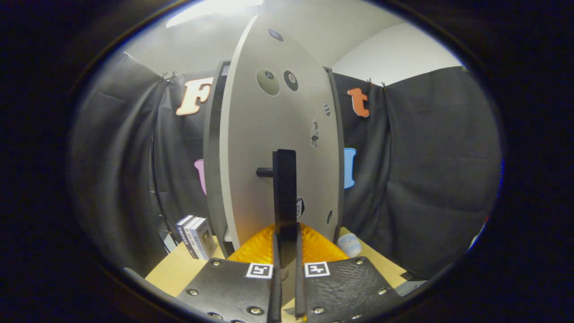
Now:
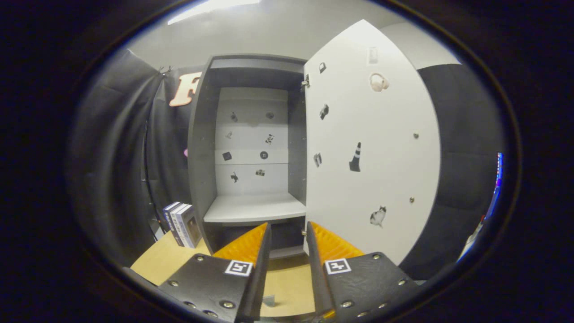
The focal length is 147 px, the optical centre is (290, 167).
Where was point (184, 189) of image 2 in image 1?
[196, 202]
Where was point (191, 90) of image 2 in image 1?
[198, 98]
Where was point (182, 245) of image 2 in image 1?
[196, 257]
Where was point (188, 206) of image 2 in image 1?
[202, 220]
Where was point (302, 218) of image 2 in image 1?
hidden
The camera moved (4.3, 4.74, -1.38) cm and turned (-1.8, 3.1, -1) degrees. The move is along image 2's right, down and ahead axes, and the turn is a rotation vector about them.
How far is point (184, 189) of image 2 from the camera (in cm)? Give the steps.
Same point in image 1: (196, 202)
Lens distortion: too large to triangulate
Estimated depth ≈ 76.7 cm
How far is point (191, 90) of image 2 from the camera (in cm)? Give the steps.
Same point in image 1: (198, 98)
Lens distortion: too large to triangulate
Estimated depth ≈ 69.9 cm
